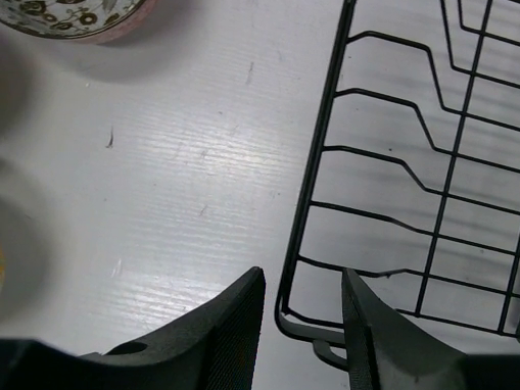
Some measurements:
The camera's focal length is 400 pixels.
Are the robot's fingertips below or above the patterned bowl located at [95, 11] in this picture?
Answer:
below
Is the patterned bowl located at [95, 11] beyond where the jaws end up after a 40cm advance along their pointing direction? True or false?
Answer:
false
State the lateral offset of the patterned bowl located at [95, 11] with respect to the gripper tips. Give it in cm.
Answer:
14.2cm to the left
